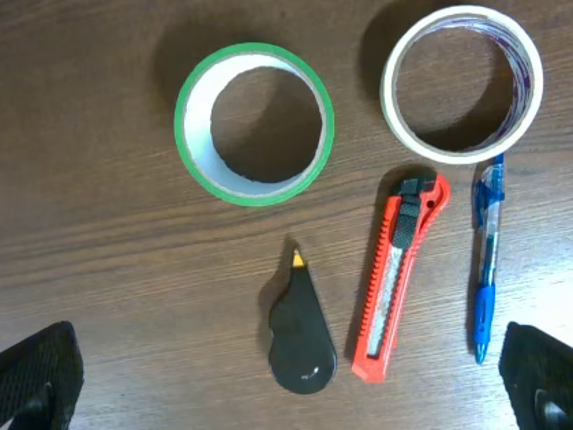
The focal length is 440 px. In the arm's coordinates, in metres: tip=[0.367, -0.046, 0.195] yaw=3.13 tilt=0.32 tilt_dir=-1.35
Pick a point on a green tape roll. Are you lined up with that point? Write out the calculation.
Green tape roll: at (242, 56)
Going straight down, the gripper lands at: (319, 200)
Error right in the image ≈ -0.042 m
Error up in the image ≈ 0.086 m
Image right, in the arm's axes = (cos(yaw), sin(yaw)) = (cos(3.13), sin(3.13)) = (-1.000, 0.012)
Image up, in the arm's axes = (-sin(yaw), cos(yaw)) = (-0.012, -1.000)
Move = error right · image right + error up · image up = -0.042 · (-1.000, 0.012) + 0.086 · (-0.012, -1.000) = (0.041, -0.087) m
Target = tip + move = (0.367, -0.046) + (0.041, -0.087) = (0.408, -0.133) m
Distance to move = √(0.041² + (-0.087)²) = 0.096 m
Lined up (within 0.02 m)? 0.096 ≥ 0.02, so no
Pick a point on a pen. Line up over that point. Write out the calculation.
Pen: at (491, 184)
Going straight down, the gripper lands at: (319, 200)
Error right in the image ≈ 0.110 m
Error up in the image ≈ 0.012 m
Image right, in the arm's axes = (cos(yaw), sin(yaw)) = (cos(3.13), sin(3.13)) = (-1.000, 0.012)
Image up, in the arm's axes = (-sin(yaw), cos(yaw)) = (-0.012, -1.000)
Move = error right · image right + error up · image up = 0.110 · (-1.000, 0.012) + 0.012 · (-0.012, -1.000) = (-0.110, -0.011) m
Target = tip + move = (0.367, -0.046) + (-0.110, -0.011) = (0.257, -0.057) m
Distance to move = √((-0.110)² + (-0.011)²) = 0.111 m
Lined up to begin with (within 0.02 m)? 0.111 ≥ 0.02, so no
